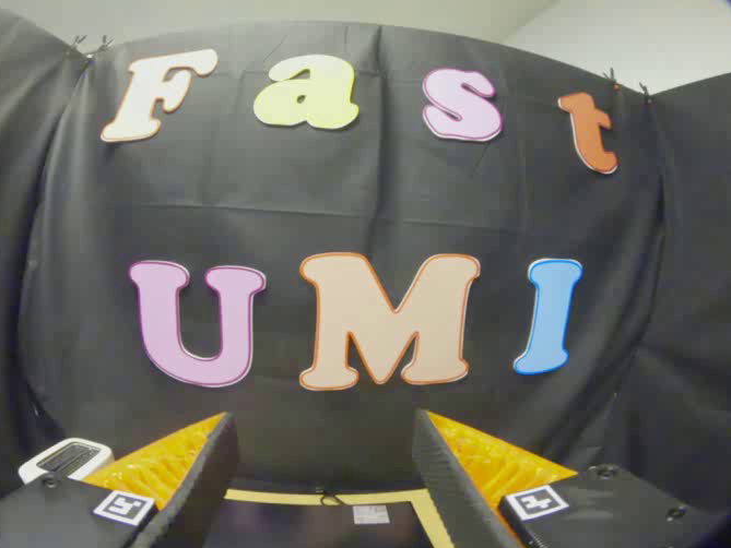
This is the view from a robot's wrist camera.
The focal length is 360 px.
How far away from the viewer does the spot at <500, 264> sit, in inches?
About 29 inches.

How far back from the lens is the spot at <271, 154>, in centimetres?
About 68 centimetres.

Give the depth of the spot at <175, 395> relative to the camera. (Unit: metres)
About 0.65 metres.

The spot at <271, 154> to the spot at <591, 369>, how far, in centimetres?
About 96 centimetres.

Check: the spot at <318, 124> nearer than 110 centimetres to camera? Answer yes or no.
Yes.

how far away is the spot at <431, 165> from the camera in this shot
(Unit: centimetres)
About 72 centimetres.

